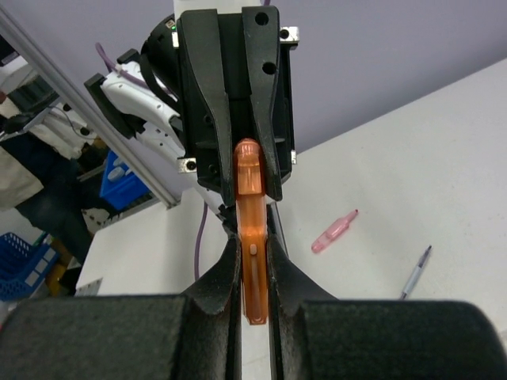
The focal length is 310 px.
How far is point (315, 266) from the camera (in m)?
0.57
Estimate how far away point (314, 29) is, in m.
0.66
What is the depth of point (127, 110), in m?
0.46
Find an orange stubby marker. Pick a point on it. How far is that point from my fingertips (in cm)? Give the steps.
Where the fingertips would meet: pixel (256, 232), depth ~ 14.9 cm
Orange stubby marker: pixel (250, 193), depth ~ 12.5 cm
Ahead = object depth - fingertip depth = 12.5 - 14.9 = -2.4 cm
Right of the fingertips ~ -0.2 cm
Down from the fingertips ~ -1.8 cm
Straight-line distance = sqrt(ahead**2 + right**2 + down**2) = sqrt((-2.4)**2 + (-0.2)**2 + (-1.8)**2) = 3.0 cm
